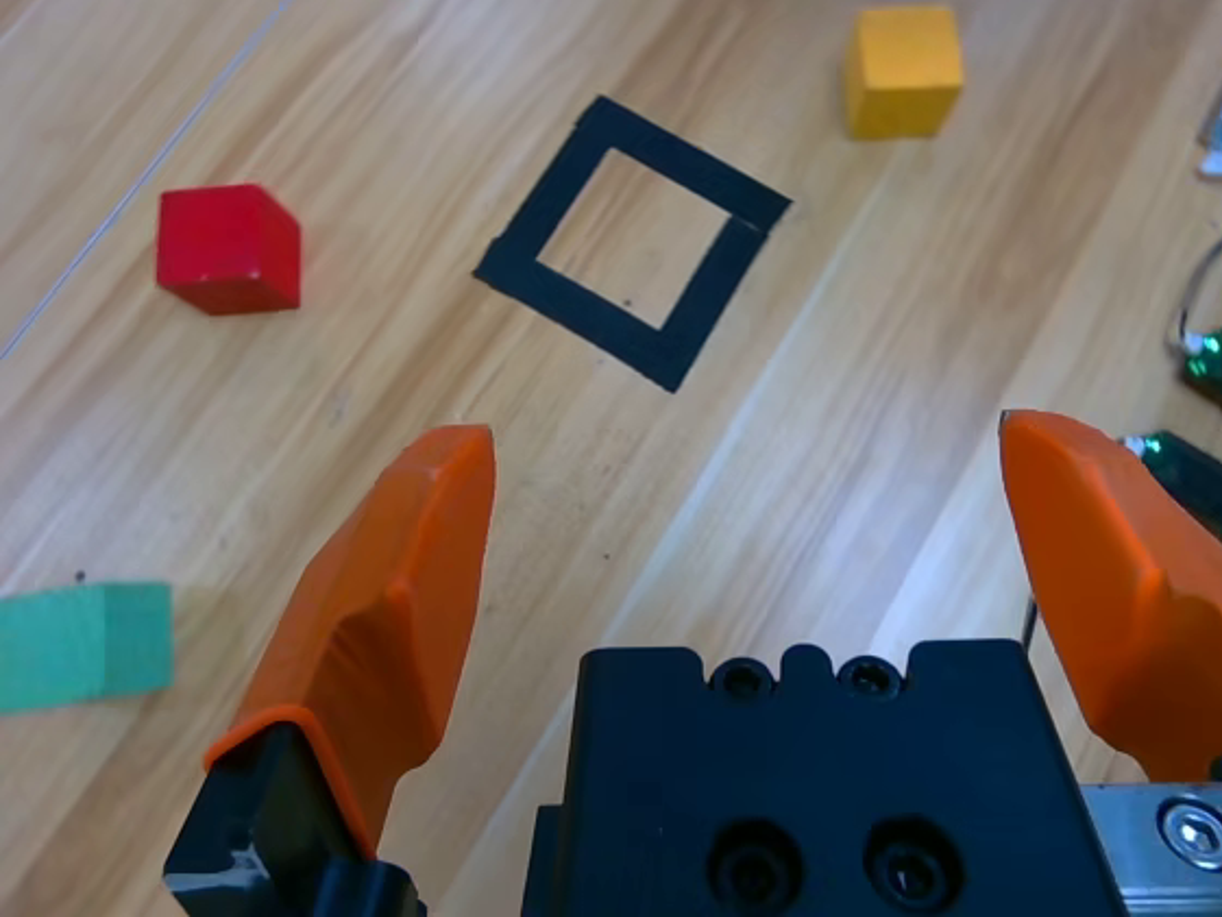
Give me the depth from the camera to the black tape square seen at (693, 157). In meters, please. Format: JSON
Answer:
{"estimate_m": 0.383}
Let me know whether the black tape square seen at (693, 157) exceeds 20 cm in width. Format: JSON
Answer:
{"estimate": false}
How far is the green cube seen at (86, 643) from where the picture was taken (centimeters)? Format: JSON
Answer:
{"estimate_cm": 30.0}
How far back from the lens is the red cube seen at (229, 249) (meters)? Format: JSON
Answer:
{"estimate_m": 0.331}
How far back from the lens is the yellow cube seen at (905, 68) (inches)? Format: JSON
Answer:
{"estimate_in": 13.7}
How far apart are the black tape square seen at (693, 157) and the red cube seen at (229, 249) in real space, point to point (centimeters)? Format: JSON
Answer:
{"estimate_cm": 19.4}
